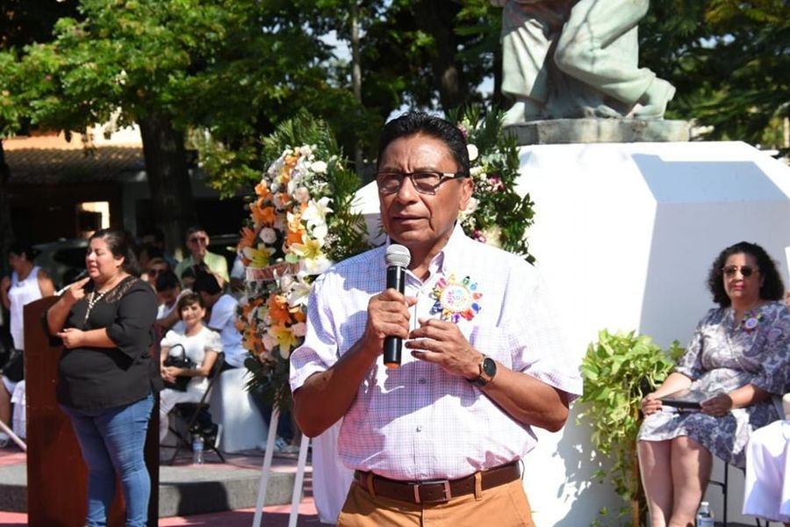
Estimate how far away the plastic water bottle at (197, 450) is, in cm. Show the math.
Edge pixels: (198, 434), (197, 464)
Physical size ≈ 23.8 cm
Apparent size = √((198 - 197)² + (464 - 434)²) = 30 px
Focal length ≈ 2060 px
Depth = focal length × physical size / apparent size = 2060 × 23.8 / 30 = 1634.3 cm
